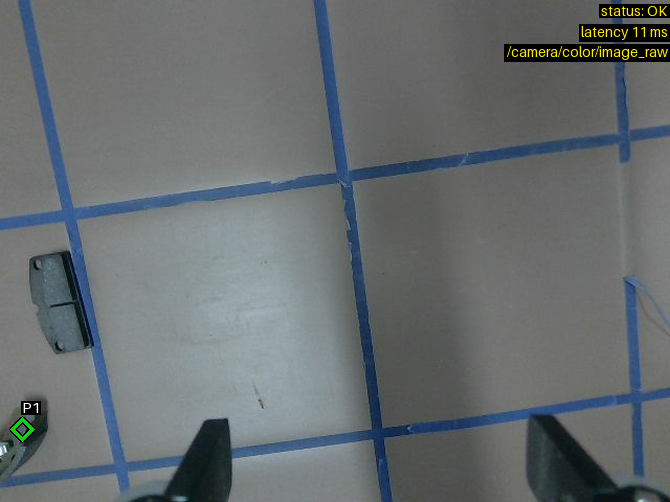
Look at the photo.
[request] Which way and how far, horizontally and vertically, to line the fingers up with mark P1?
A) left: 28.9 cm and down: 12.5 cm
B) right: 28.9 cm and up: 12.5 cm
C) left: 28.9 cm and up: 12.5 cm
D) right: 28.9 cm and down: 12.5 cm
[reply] A
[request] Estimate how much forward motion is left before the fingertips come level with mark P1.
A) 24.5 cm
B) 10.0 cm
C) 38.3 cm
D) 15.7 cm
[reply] A
